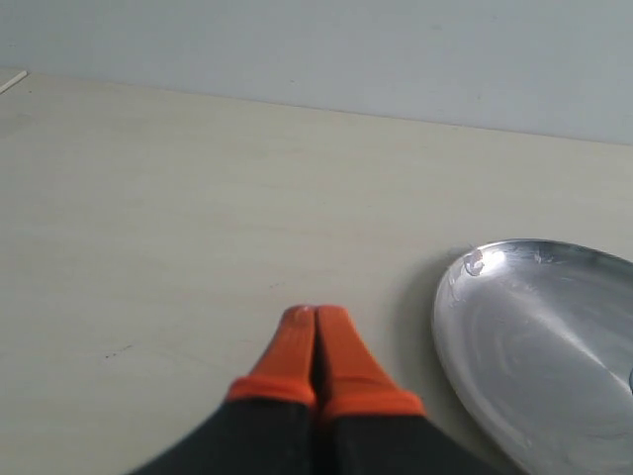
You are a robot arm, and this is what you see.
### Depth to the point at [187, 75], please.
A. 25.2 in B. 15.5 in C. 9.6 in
A

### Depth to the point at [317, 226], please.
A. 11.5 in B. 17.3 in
B

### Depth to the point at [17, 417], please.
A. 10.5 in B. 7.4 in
A

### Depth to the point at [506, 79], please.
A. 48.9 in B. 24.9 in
B

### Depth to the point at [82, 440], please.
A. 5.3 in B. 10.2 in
B

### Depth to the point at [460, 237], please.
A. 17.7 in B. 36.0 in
A

